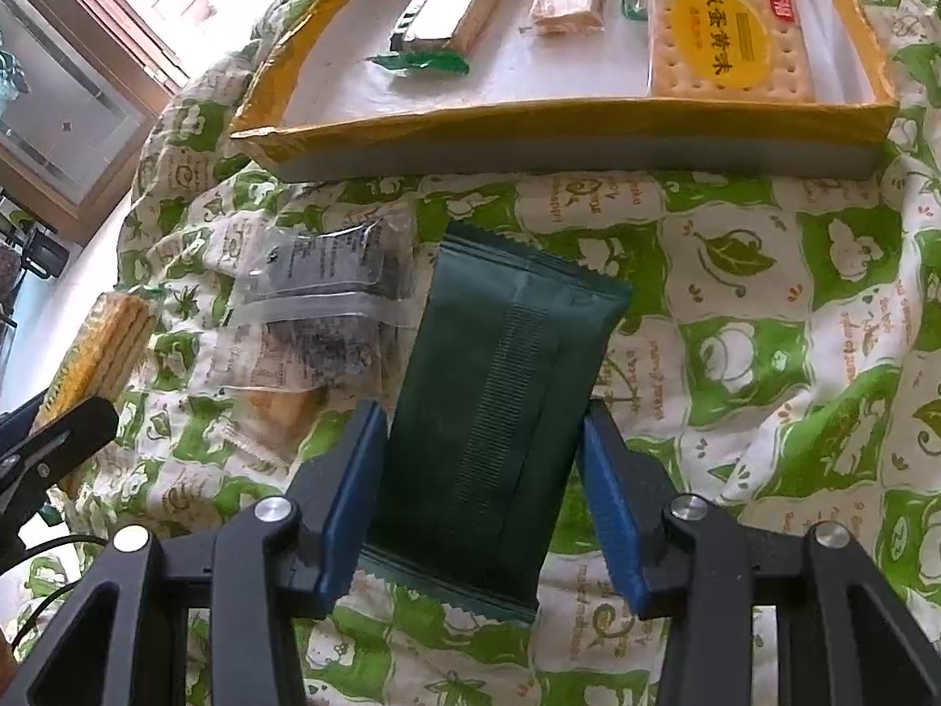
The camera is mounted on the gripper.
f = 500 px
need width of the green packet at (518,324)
Roughly 44 mm
